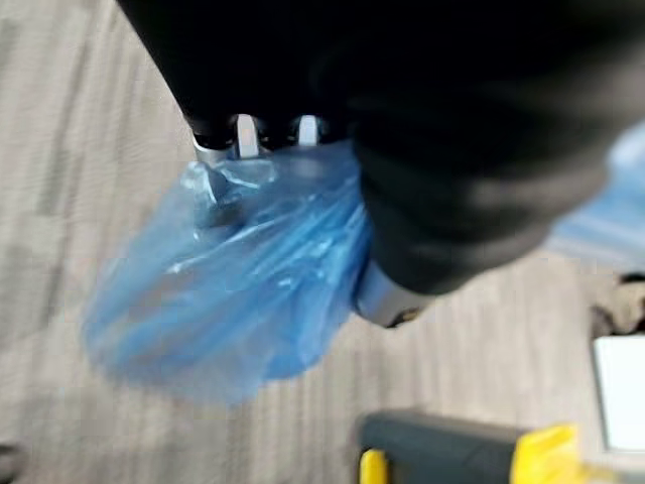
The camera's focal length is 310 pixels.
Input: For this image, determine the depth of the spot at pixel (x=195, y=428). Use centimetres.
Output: 54 centimetres
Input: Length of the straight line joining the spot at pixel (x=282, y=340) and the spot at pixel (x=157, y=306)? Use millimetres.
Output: 41 millimetres
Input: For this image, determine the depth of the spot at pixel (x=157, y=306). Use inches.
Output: 4 inches
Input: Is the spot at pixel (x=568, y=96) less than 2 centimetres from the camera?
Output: No
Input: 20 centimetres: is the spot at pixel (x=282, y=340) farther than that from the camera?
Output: No
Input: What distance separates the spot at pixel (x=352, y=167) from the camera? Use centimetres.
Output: 10 centimetres
